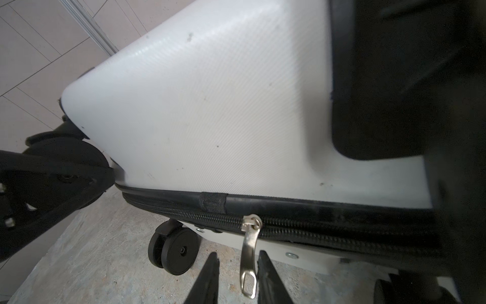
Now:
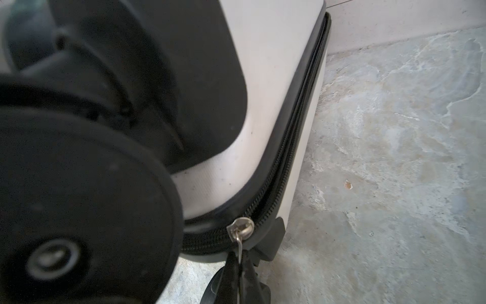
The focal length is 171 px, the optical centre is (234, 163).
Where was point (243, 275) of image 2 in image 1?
on the gripper
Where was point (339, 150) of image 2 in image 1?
hidden
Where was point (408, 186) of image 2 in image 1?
out of view
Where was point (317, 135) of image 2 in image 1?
hidden
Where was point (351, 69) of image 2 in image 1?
hidden
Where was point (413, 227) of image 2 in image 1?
out of view
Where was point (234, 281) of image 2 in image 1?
on the gripper
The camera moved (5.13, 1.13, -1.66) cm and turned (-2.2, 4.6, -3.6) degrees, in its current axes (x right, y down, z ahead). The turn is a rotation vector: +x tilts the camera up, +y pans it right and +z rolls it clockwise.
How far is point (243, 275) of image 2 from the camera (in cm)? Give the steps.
Same point in image 1: it moves with the camera, so can't triangulate
Estimated depth ≈ 7.1 cm
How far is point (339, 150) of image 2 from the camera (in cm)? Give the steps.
Same point in image 1: hidden, so can't triangulate
Estimated depth ≈ 23.9 cm
